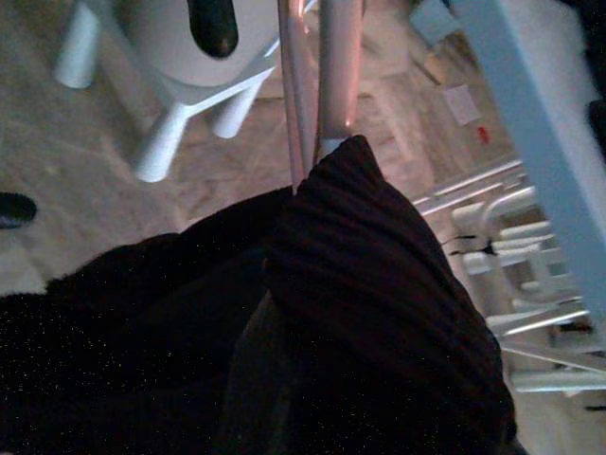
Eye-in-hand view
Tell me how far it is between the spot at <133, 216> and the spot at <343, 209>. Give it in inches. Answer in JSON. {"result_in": 33.7}
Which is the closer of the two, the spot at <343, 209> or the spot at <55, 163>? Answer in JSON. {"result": "spot at <343, 209>"}
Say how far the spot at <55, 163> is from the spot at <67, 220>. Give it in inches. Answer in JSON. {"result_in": 4.8}
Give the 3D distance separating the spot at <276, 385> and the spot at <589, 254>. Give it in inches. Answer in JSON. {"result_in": 16.9}
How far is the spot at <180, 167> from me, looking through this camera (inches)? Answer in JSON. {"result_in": 36.9}
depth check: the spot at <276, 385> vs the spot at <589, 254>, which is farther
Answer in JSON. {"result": "spot at <589, 254>"}
